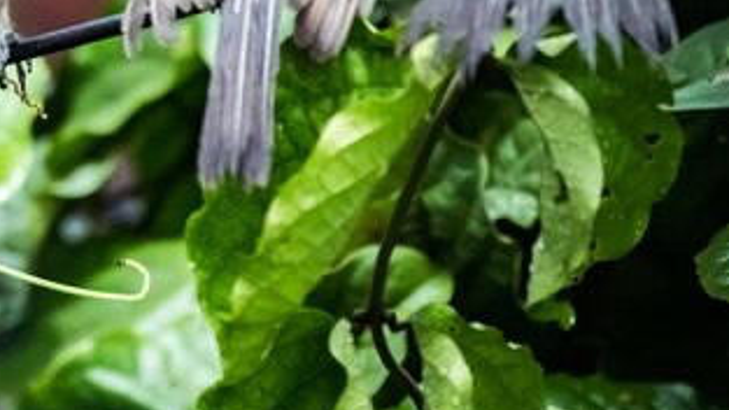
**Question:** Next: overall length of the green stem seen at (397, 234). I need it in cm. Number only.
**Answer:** 8.9

